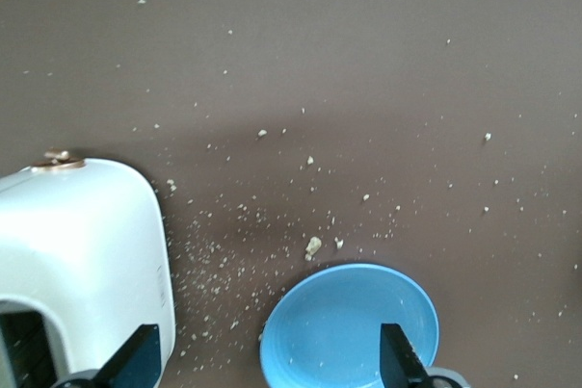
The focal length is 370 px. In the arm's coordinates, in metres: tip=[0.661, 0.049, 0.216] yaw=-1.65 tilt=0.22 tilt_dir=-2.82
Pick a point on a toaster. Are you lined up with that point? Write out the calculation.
Toaster: at (70, 254)
Going straight down, the gripper lands at: (265, 192)
Error right in the picture ~ -0.112 m
Error up in the picture ~ 0.014 m (measured in the arm's xy plane; from this camera angle, the point appears below the landing spot)
Picture right, in the arm's axes = (cos(yaw), sin(yaw)) = (cos(-1.65), sin(-1.65)) = (-0.079, -0.997)
Picture up, in the arm's axes = (-sin(yaw), cos(yaw)) = (0.997, -0.079)
Move = error right * picture right + error up * picture up = -0.112 * (-0.079, -0.997) + 0.014 * (0.997, -0.079) = (0.023, 0.111) m
Target = tip + move = (0.661, 0.049) + (0.023, 0.111) = (0.684, 0.160) m
Length of the move = sqrt(0.023**2 + 0.111**2) = 0.113 m
Lined up (within 0.02 m)? 0.113 >= 0.02, so no
